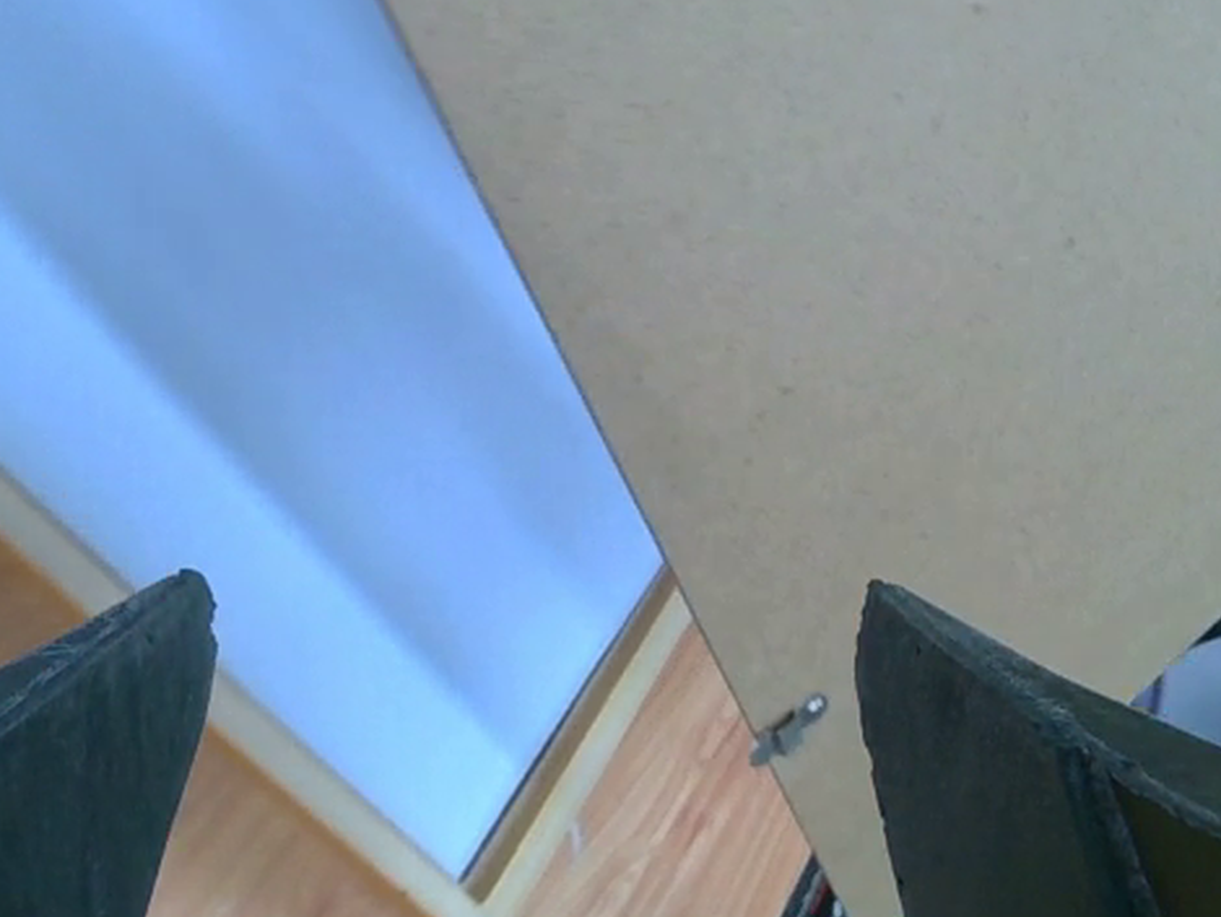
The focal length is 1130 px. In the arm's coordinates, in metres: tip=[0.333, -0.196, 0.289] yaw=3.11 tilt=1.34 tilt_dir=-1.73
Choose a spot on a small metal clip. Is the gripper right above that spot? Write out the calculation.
Small metal clip: at (783, 736)
Spot straight below the gripper: (115, 806)
Offset right in the image: about 0.093 m
Offset up in the image: about -0.001 m
Image right, in the arm's axes = (cos(yaw), sin(yaw)) = (cos(3.11), sin(3.11)) = (-1.000, 0.032)
Image up, in the arm's axes = (-sin(yaw), cos(yaw)) = (-0.032, -1.000)
Move = offset right * image right + offset up * image up = 0.093 * (-1.000, 0.032) + (-0.001) * (-0.032, -1.000) = (-0.093, 0.004) m
New position = tip + move = (0.333, -0.196) + (-0.093, 0.004) = (0.240, -0.192) m
Length of the move = sqrt((-0.093)^2 + 0.004^2) = 0.093 m
Lined up (within 0.02 m)? 0.093 >= 0.02, so no
